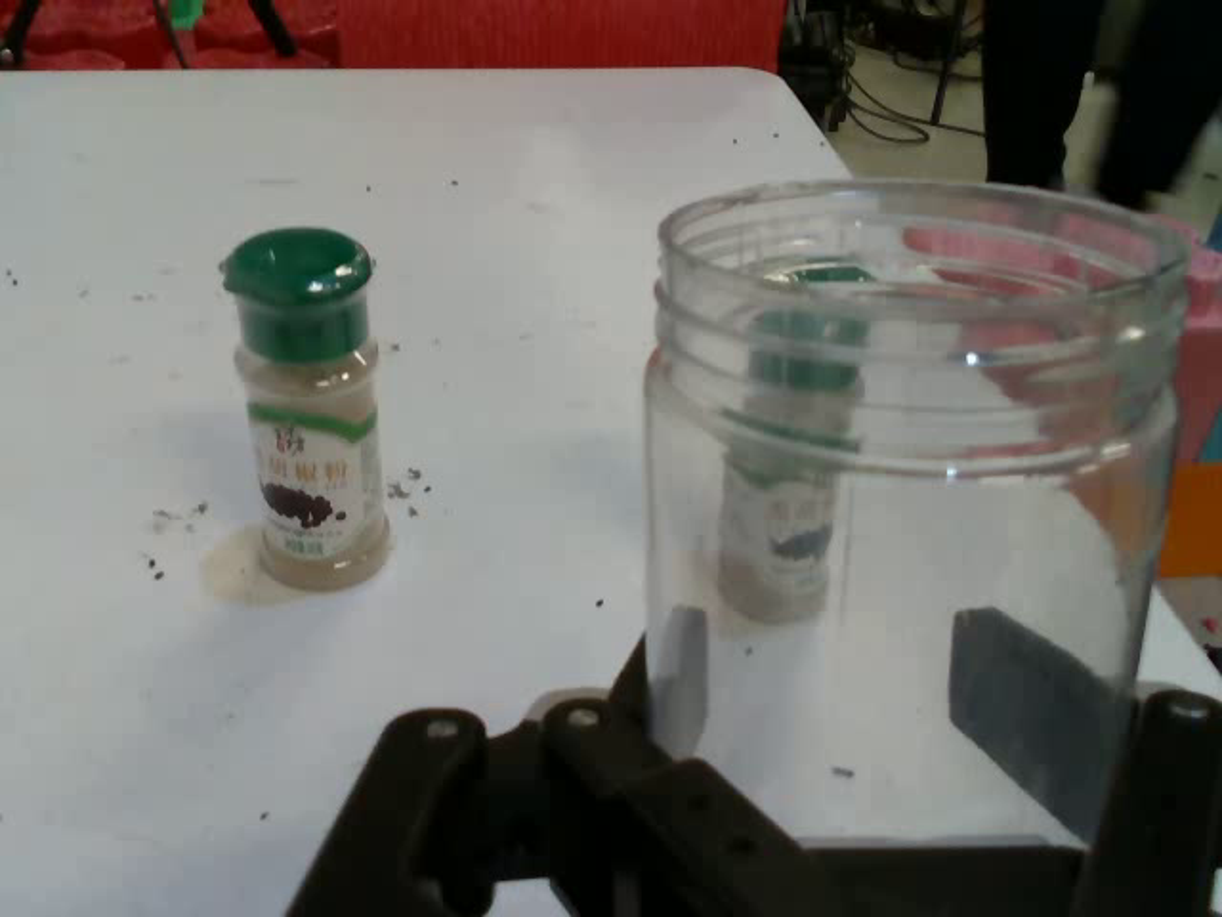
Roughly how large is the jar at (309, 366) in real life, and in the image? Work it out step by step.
Physical size ≈ 10.8 cm
Endpoints: (292, 230), (337, 588)
Size in the image = √((337 − 292)² + (588 − 230)²) = 361 px
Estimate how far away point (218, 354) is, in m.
0.45
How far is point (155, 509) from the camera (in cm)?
37.7
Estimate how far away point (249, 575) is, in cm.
35.3
